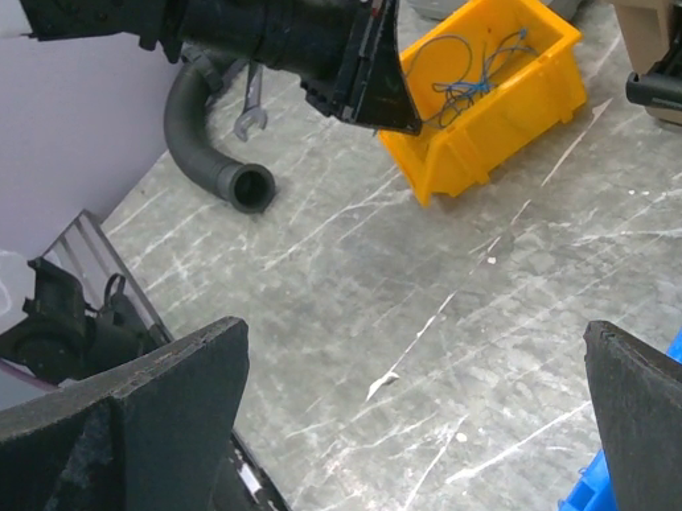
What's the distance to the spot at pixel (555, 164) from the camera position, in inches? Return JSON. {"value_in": 18.3}
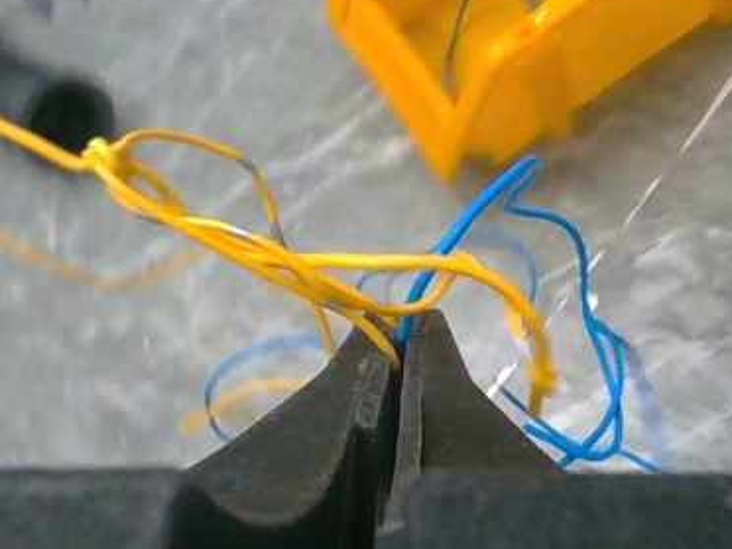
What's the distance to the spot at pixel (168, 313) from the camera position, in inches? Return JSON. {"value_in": 16.5}
